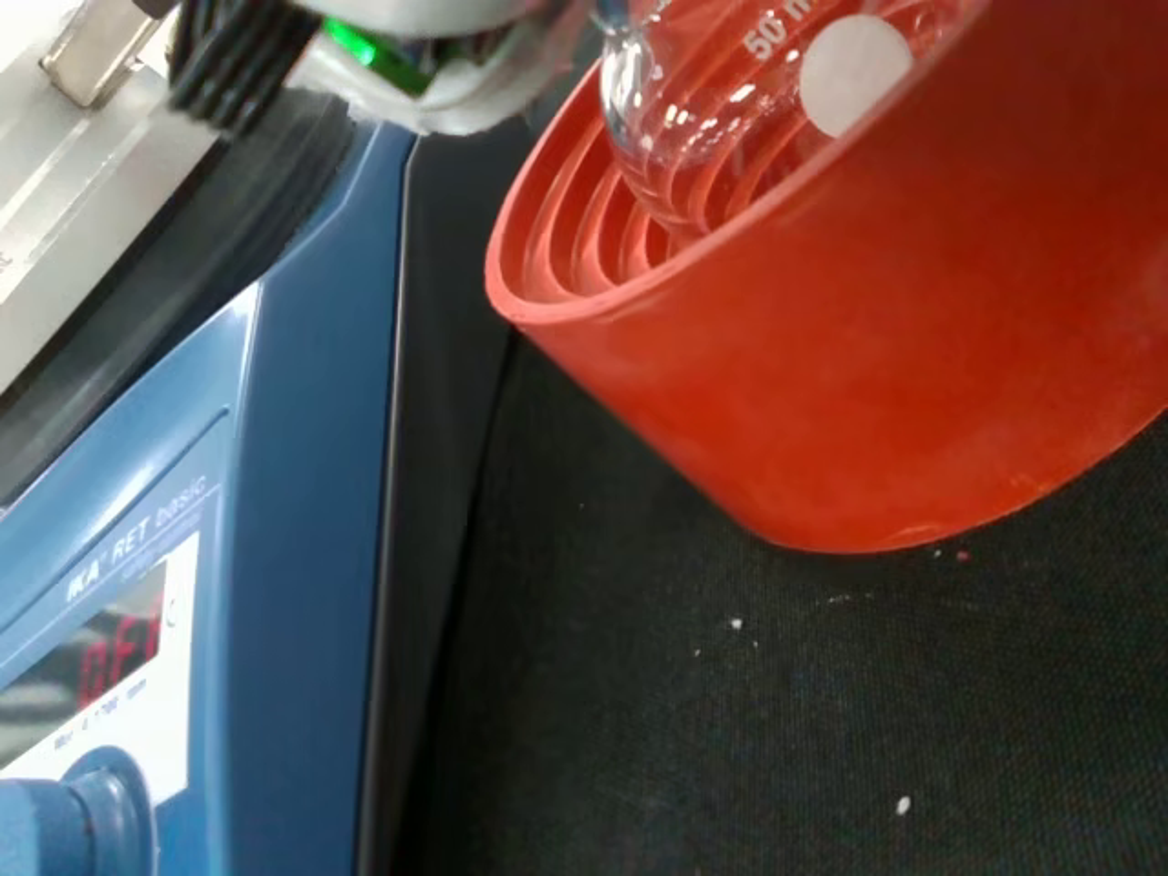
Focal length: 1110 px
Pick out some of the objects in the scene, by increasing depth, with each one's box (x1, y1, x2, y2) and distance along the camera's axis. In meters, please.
- red flask stand: [487, 0, 1168, 553], 0.112 m
- clear glass flask: [600, 0, 976, 243], 0.133 m

